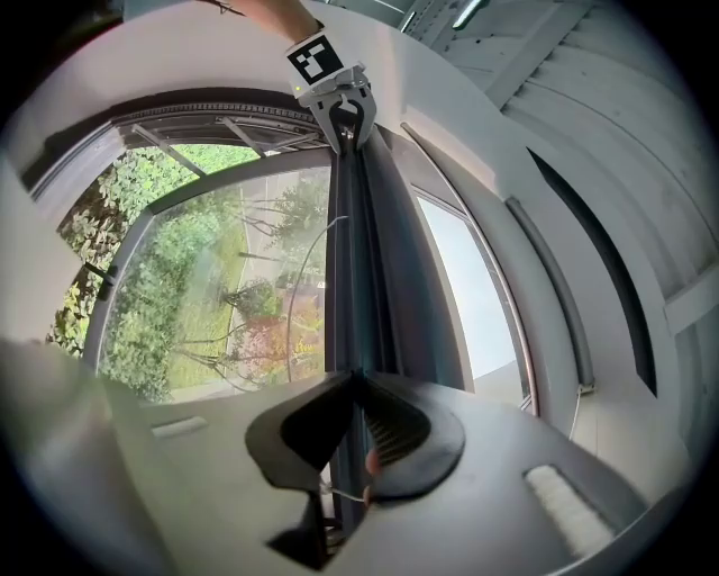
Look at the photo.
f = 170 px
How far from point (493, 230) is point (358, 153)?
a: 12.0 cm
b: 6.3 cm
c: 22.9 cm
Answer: c
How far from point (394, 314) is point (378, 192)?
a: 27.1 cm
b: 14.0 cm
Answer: b
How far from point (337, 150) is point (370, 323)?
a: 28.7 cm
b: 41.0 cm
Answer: a
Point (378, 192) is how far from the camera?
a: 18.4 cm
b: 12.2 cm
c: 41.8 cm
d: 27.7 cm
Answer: a
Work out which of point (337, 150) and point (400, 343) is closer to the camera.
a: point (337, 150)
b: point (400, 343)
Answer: b
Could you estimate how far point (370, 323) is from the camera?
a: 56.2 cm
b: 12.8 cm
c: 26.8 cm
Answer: b
